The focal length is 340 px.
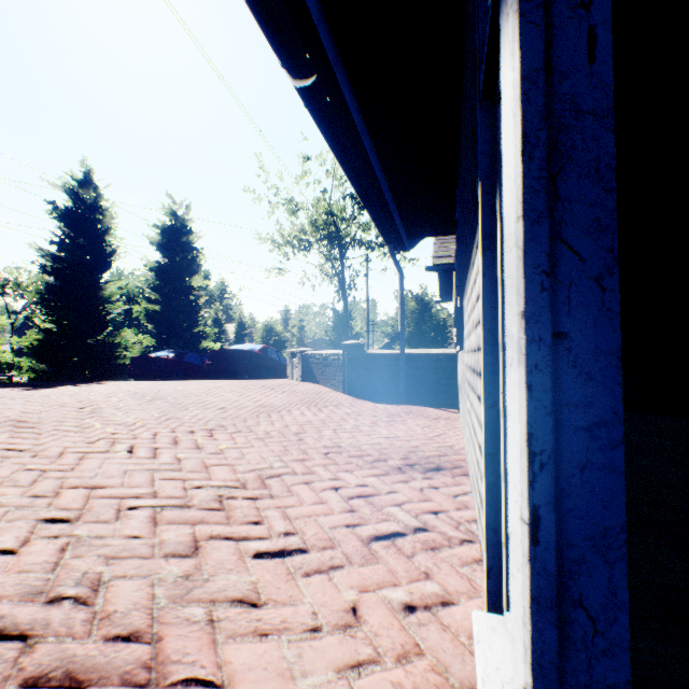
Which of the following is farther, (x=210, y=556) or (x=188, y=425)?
(x=188, y=425)

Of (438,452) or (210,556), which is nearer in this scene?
(210,556)

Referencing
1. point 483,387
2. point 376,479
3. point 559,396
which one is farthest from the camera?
point 376,479

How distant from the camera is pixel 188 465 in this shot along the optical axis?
2.94 metres

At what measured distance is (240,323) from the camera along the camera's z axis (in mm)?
59875

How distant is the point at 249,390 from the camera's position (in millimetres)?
7309

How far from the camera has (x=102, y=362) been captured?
51.6 ft

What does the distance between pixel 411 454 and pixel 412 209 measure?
4.41 metres

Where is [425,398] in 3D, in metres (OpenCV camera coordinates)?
(1.63, 1.09, 6.91)

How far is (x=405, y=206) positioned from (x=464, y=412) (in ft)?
13.0

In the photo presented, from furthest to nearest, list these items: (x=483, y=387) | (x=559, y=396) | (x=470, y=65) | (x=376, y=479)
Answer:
(x=376, y=479), (x=470, y=65), (x=483, y=387), (x=559, y=396)

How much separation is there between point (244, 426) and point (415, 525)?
2.94m

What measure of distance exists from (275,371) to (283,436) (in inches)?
344

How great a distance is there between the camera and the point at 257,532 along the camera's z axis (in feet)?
6.22

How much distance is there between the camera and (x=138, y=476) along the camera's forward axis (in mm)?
2680

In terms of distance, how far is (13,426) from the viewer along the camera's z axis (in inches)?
158

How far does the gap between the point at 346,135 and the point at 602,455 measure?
3.95 m

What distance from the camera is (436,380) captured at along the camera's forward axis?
6.98 meters

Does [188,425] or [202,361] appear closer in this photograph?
[188,425]

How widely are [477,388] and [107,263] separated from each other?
18934 millimetres

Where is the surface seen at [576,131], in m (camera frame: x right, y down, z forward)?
(0.37, -0.34, 0.55)

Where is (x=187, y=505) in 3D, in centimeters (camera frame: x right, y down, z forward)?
(-100, 103, 220)

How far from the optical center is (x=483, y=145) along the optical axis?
120 cm
